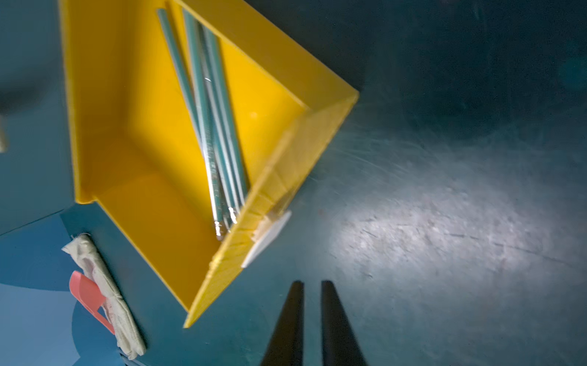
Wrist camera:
**Question:** Give an estimate of the distance between the yellow drawer at (x=124, y=122) and the spot at pixel (x=68, y=35).
**Answer:** The distance is about 5.2 in.

**Question:** Determine the distance from the spot at pixel (x=475, y=313) to the spot at pixel (x=568, y=62).
**Answer:** About 4.8 in, straight-line.

**Question:** Work out whether the spot at pixel (x=475, y=313) or the yellow drawer at (x=124, y=122) is the more distant one.
**Answer:** The yellow drawer at (x=124, y=122) is further away.

**Question:** What's the depth of the spot at pixel (x=68, y=35) in this frame?
**Answer:** The camera is 5.2 in from the spot at pixel (x=68, y=35).

